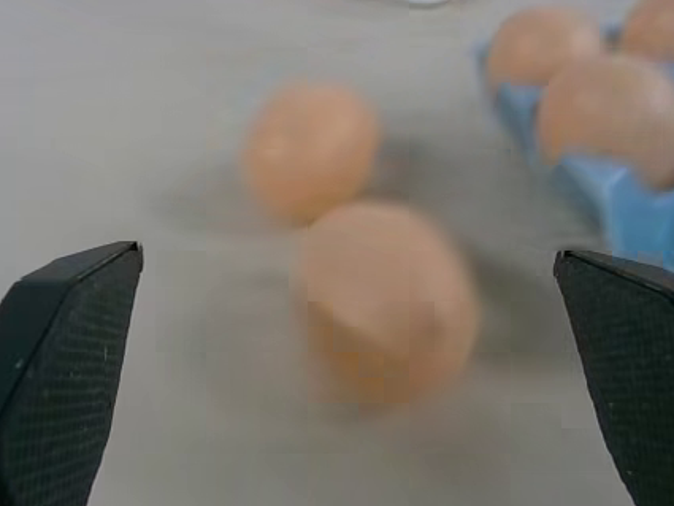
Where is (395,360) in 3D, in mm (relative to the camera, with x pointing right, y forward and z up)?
(12, 132, -22)

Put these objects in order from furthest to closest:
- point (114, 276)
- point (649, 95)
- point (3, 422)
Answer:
point (649, 95) → point (114, 276) → point (3, 422)

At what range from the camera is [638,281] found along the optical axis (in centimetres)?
8.3

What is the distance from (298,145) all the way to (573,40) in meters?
0.10

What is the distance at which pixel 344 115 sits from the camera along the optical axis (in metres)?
0.19

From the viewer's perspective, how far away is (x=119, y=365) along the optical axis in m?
0.09

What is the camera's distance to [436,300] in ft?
0.43

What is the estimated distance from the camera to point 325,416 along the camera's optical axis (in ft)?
0.44

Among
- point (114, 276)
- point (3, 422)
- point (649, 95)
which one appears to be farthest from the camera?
point (649, 95)

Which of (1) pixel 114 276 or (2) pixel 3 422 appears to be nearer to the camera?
(2) pixel 3 422

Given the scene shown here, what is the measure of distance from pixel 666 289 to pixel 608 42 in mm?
174

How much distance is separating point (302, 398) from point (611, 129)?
0.361ft

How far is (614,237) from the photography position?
162 millimetres

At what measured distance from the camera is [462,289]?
138 mm

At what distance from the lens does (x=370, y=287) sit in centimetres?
13.8

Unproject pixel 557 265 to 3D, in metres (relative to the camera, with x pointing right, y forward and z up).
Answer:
(0.038, 0.109, -0.002)

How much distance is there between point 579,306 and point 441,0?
0.32 metres

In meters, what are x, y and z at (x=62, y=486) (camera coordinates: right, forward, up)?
(-0.031, 0.070, -0.027)

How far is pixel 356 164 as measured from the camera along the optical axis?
0.19 m

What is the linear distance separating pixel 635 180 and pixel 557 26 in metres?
0.07

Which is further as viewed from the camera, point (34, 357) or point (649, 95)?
point (649, 95)
